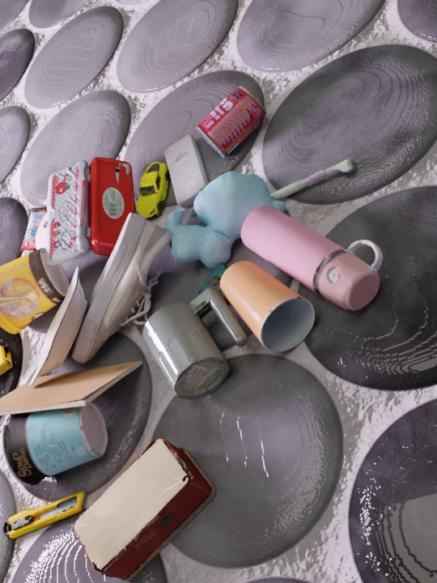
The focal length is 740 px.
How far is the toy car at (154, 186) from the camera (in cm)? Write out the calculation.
Edges: (159, 161), (146, 219)
Physical size: about 9.6 cm
Size in the image = sqrt((159 - 146)^2 + (219 - 161)^2) = 59 px
Depth = focal length * physical size / size in the image = 740 * 9.6 / 59 = 120.4 cm
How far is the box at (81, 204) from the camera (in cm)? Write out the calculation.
Edges: (98, 157), (98, 255)
Physical size: about 16.1 cm
Size in the image = 255 - 157 = 98 px
Depth = focal length * physical size / size in the image = 740 * 16.1 / 98 = 121.6 cm
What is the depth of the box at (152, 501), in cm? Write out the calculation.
Edges: (90, 562), (193, 459)
Physical size: about 17.9 cm
Size in the image = sqrt((193 - 90)^2 + (562 - 459)^2) = 146 px
Depth = focal length * physical size / size in the image = 740 * 17.9 / 146 = 90.7 cm
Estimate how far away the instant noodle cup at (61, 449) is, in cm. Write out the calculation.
Edges: (4, 453), (108, 437)
Physical size: about 14.6 cm
Size in the image = sqrt((108 - 4)^2 + (453 - 437)^2) = 105 px
Depth = focal length * physical size / size in the image = 740 * 14.6 / 105 = 102.9 cm
